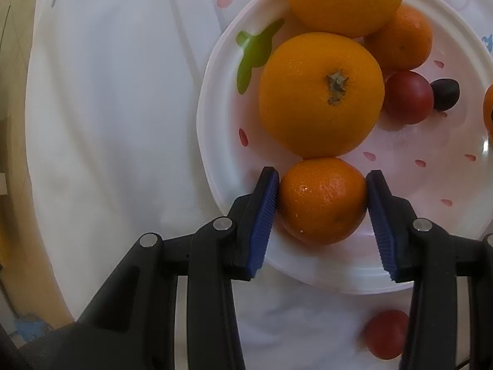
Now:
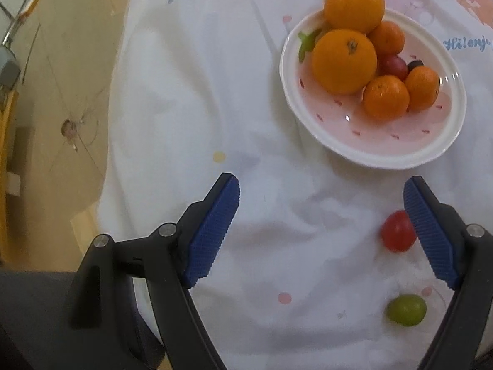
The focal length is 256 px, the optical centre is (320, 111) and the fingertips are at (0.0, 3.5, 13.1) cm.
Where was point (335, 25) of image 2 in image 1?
[305, 21]
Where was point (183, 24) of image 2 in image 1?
[60, 42]
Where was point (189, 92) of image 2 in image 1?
[77, 158]
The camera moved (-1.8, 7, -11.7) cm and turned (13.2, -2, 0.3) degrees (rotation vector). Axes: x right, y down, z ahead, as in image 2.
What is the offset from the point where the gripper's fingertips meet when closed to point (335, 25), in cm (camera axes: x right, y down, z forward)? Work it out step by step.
Match in image 1: (305, 21)
Lens distortion: small
With the camera's turn undone = (305, 21) rotated by (-13.2, 2, -0.3) degrees = (314, 83)
Disparity in y = 83 - 25 = 58 px
Pixels from centre = 83 - 111 = -28 px
Depth = (focal length * move down - pixels from centre * move ahead) / disparity = (256 * 7 - (-28) * (-11.7)) / 58 = (1792 - 327.6) / 58 = 1464.4 / 58 = 25.2 cm
Right of the camera ≈ 1.5 cm
Down from the camera ≈ -8.8 cm
From the fingertips = (right, down, depth) - fingertips = (1.5, -8.8, 25.2) - (0.0, 3.5, 13.1) = (1.5, -12.3, 12.1) cm
Would the fingertips close on that exact spot? no
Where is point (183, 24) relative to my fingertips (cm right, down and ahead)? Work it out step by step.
Match in image 1: (60, 42)
Lens distortion: too large to triangulate
Depth ≈ 22.2 cm
Right of the camera ≈ -13.9 cm
Down from the camera ≈ -8.8 cm
From the fingertips = (right, down, depth) - fingertips = (-13.9, -8.8, 22.2) - (0.0, 3.5, 13.1) = (-13.9, -12.3, 9.1) cm
Would the fingertips close on that exact spot? no
